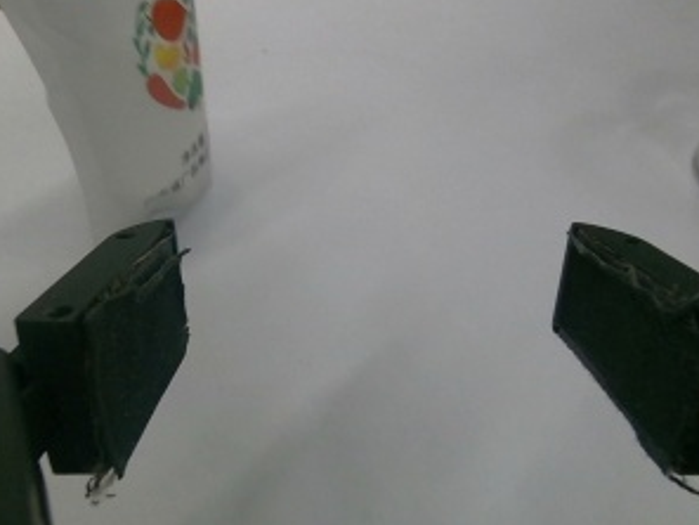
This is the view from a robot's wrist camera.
Between the surface at (208, 478) and the surface at (660, 306), the more distant from the lens is the surface at (208, 478).
Between the surface at (305, 65) and the surface at (501, 10), the more distant from the lens is the surface at (501, 10).
Between the surface at (641, 86) and the surface at (147, 169), the more distant from the lens is the surface at (641, 86).
From the lens, the surface at (147, 325) is about 3.3 inches away.
The estimated distance from the surface at (147, 169) to the surface at (660, 306) is 6.2 inches.
The direct distance between the surface at (305, 65) and the surface at (501, 10) works out to 6.6 inches.
